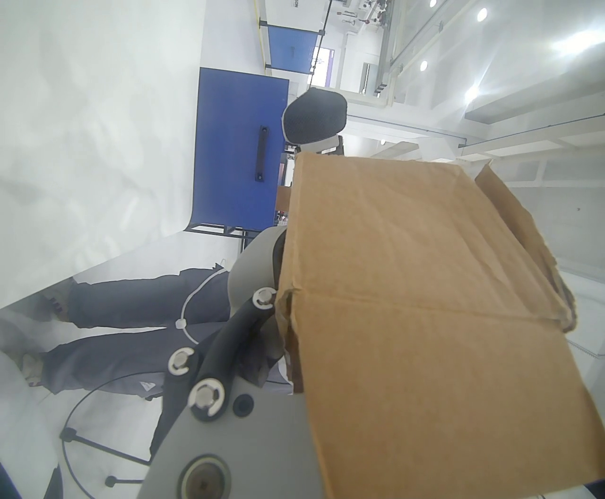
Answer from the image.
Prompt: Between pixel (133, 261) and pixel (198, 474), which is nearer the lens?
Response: pixel (198, 474)

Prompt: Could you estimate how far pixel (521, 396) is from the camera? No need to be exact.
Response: 6 centimetres

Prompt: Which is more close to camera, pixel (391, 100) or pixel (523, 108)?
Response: pixel (523, 108)

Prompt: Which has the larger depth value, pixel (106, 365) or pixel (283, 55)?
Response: pixel (283, 55)

